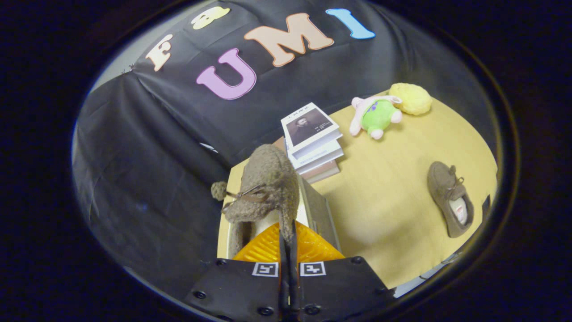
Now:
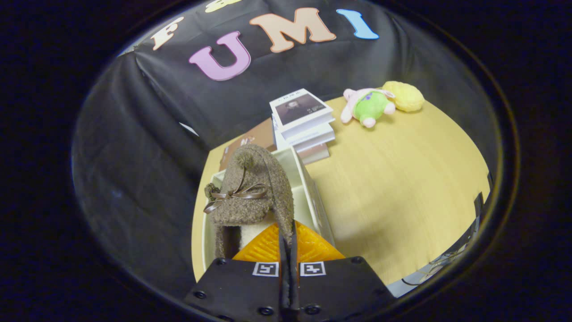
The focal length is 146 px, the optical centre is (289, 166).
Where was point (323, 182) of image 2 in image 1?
[334, 196]
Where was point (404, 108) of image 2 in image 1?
[413, 112]
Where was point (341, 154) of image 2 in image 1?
[351, 169]
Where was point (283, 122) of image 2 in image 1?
[294, 143]
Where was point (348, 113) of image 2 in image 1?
[357, 125]
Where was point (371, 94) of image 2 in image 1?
[376, 104]
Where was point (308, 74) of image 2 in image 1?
[314, 85]
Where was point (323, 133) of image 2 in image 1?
[332, 151]
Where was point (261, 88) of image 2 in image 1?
[272, 104]
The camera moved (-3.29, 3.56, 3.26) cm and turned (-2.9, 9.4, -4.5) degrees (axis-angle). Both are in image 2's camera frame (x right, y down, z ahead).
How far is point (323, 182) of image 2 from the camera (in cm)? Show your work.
Same point in image 1: (334, 196)
Lens distortion: too large to triangulate
Estimated depth ≈ 36.6 cm
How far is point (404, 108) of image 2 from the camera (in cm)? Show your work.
Same point in image 1: (413, 112)
Lens distortion: too large to triangulate
Estimated depth ≈ 37.6 cm
